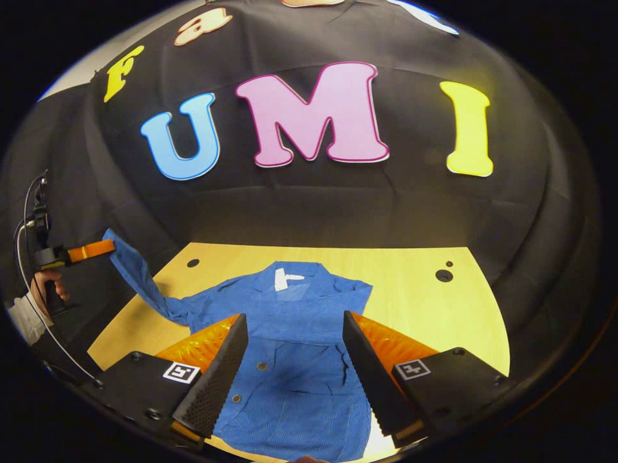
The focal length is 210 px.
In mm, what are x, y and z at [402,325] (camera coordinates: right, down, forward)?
(209, 229, 378)

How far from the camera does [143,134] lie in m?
0.45

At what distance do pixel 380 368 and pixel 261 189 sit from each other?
0.58 metres

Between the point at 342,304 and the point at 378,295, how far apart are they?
0.10 meters

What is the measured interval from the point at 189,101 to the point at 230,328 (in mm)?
667

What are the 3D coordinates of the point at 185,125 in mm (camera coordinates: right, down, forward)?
(-370, -376, 472)

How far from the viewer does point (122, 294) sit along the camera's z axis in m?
0.73

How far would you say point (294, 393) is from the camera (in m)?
0.26

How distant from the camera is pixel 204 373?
62 millimetres

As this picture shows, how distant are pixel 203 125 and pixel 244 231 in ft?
1.43

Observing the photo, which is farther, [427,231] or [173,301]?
[427,231]

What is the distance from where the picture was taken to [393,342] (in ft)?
0.31

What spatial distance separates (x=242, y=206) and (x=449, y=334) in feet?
2.31

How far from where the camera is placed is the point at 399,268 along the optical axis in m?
0.55

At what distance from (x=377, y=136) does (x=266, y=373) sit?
623 millimetres

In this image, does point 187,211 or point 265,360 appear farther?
point 187,211

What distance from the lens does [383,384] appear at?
64 mm

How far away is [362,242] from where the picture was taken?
65.1 centimetres

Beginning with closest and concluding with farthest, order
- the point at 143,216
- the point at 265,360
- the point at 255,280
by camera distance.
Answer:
the point at 265,360, the point at 255,280, the point at 143,216

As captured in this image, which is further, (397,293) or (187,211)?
(187,211)

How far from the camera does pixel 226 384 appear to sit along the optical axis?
0.246ft

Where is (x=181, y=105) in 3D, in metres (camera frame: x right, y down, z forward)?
(-0.377, -0.447, 0.426)

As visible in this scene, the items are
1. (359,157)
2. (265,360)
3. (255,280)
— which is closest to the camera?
(265,360)
